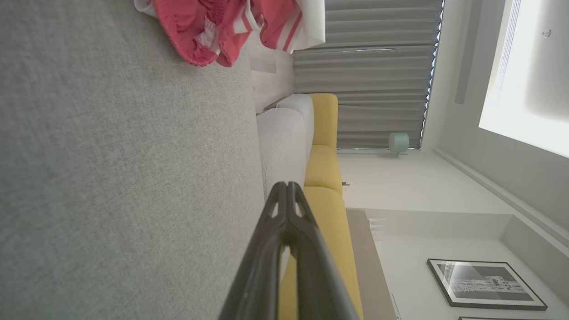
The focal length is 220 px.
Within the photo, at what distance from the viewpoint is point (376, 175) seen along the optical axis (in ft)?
8.986

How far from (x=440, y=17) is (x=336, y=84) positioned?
5.403 feet

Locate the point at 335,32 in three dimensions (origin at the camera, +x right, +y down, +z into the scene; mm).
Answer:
(748, -1880, 3314)

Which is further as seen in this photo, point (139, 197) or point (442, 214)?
point (442, 214)

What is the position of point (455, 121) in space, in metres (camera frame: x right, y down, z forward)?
(2.480, -0.563, 3.181)

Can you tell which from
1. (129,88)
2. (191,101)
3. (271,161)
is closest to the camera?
(129,88)

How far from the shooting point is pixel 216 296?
0.226 m

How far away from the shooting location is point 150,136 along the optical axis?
0.147 meters

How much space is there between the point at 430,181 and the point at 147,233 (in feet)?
9.753

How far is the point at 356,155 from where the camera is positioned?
138.67 inches

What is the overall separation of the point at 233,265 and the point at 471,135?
3.599m

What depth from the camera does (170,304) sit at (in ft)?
0.536

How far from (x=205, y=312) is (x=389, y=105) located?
3.883 metres

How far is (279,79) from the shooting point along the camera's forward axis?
2452 millimetres

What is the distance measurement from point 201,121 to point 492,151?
3.339 meters

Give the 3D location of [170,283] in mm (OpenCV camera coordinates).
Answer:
(-87, 95, 163)

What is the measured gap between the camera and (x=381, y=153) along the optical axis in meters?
3.532

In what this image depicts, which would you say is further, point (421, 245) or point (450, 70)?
point (450, 70)

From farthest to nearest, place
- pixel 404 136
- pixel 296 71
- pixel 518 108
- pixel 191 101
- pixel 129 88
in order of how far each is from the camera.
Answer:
pixel 296 71
pixel 404 136
pixel 518 108
pixel 191 101
pixel 129 88

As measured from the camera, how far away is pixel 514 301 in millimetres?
1338

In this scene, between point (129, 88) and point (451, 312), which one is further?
point (451, 312)

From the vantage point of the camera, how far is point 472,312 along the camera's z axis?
1.316 metres

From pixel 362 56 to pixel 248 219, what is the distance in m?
3.660
